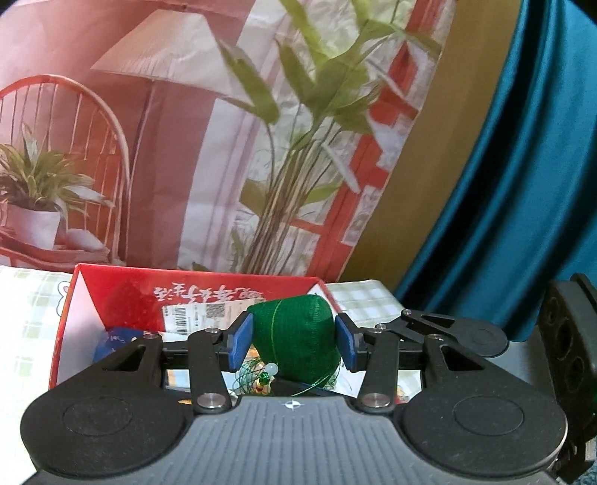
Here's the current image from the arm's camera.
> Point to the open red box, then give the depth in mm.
(x=90, y=287), 249 mm
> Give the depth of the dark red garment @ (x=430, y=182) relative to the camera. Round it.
I can't answer that: there isn't a dark red garment in the photo.
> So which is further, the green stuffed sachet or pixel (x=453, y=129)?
pixel (x=453, y=129)
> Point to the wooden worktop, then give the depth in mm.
The camera can't see the wooden worktop from here.
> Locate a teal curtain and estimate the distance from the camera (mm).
(x=522, y=168), 465 mm
